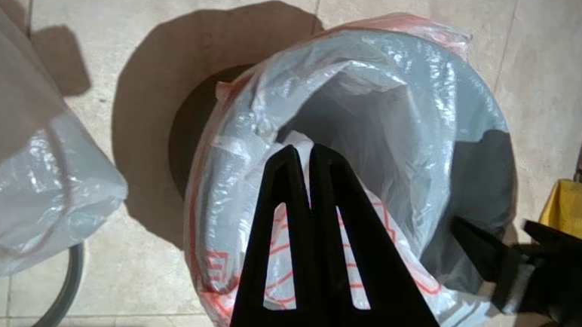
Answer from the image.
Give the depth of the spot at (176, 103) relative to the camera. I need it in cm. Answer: about 54cm
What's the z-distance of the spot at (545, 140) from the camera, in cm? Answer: about 73cm
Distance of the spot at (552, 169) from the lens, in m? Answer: about 0.75m
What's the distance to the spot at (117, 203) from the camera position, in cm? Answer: about 49cm
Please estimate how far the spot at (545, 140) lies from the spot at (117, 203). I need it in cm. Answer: about 60cm
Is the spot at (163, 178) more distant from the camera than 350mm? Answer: yes
